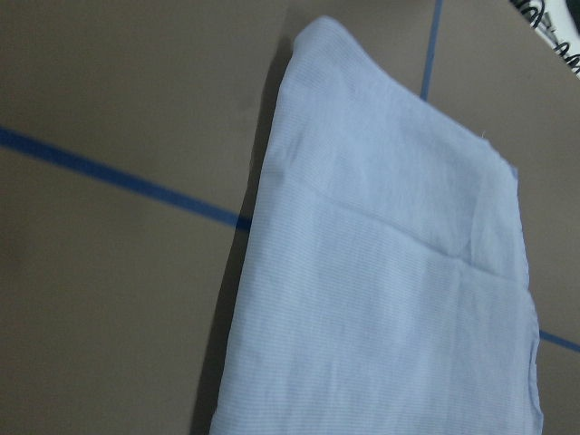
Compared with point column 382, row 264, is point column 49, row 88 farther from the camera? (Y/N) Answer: N.
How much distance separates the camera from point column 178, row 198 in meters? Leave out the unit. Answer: 0.261
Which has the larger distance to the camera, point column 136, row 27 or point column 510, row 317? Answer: point column 510, row 317
